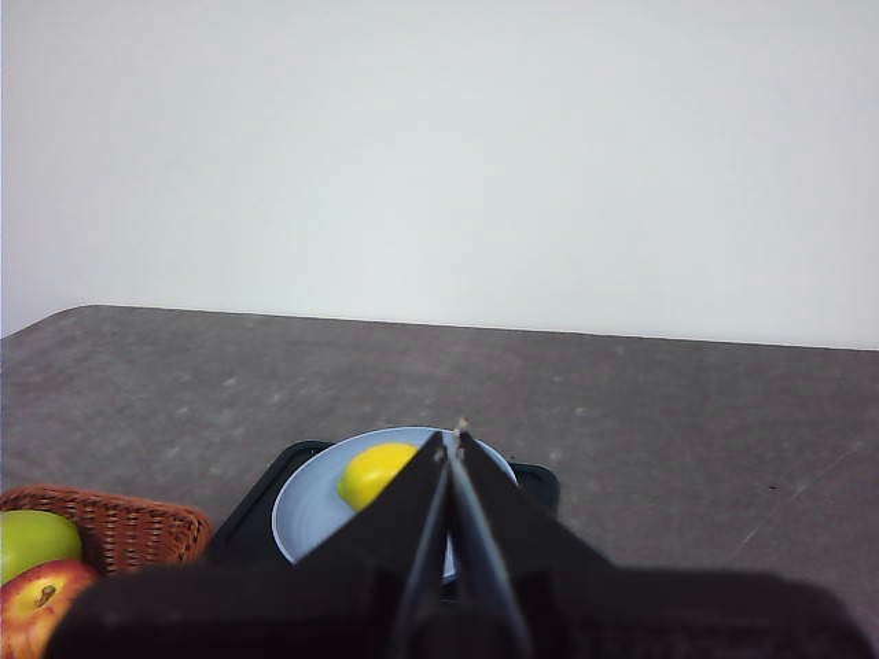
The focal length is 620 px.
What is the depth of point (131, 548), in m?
0.467
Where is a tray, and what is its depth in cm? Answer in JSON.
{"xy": [242, 541], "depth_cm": 50.3}
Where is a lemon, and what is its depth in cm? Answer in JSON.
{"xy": [374, 467], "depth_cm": 48.7}
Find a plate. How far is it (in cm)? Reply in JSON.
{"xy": [309, 511], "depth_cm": 51.4}
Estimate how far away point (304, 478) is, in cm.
53.3
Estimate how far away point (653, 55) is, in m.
0.673
